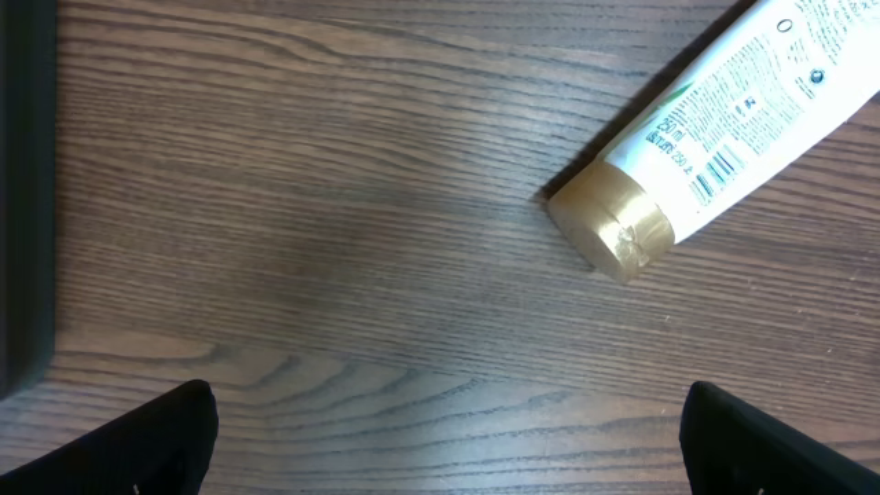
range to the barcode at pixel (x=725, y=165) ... 17.0 centimeters
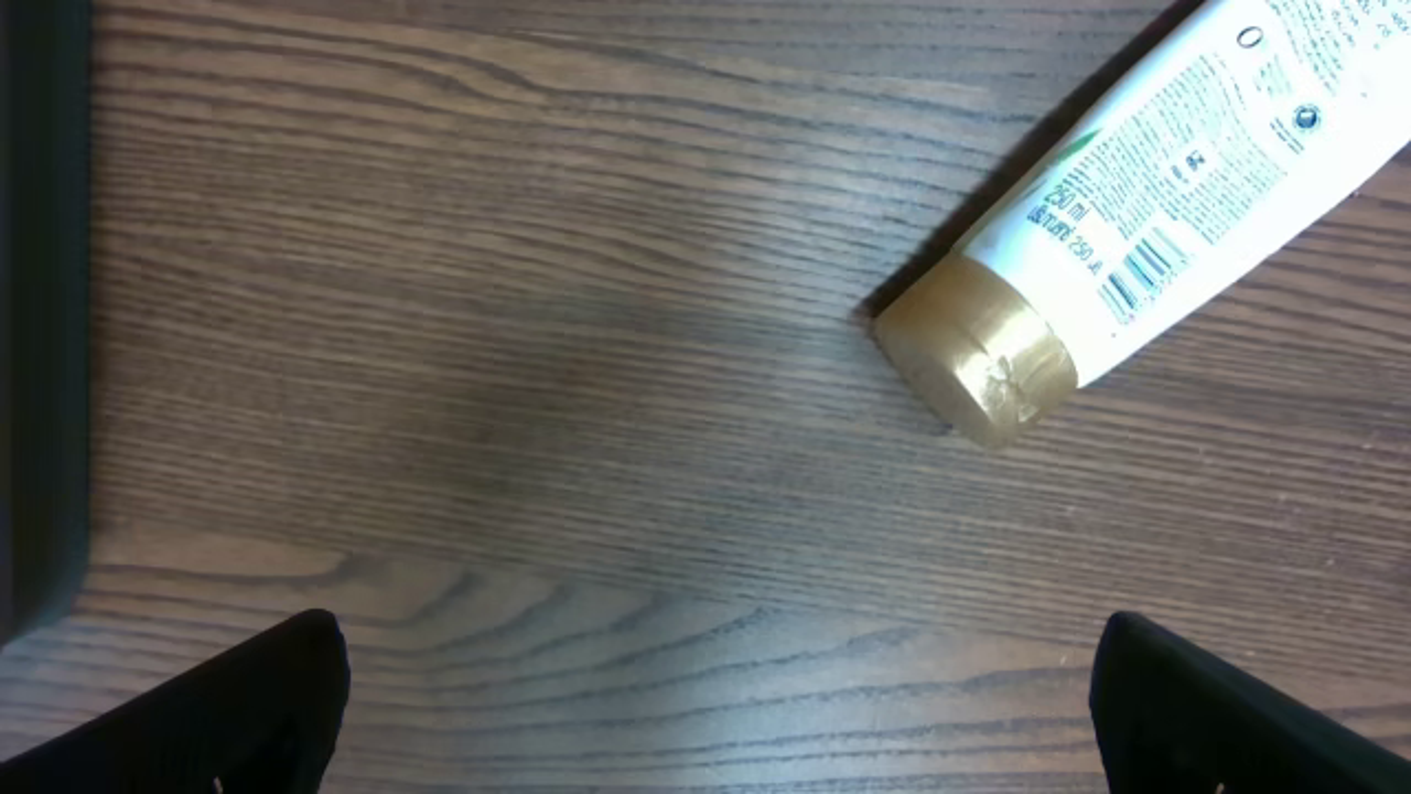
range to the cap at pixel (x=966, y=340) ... 16.8 centimeters
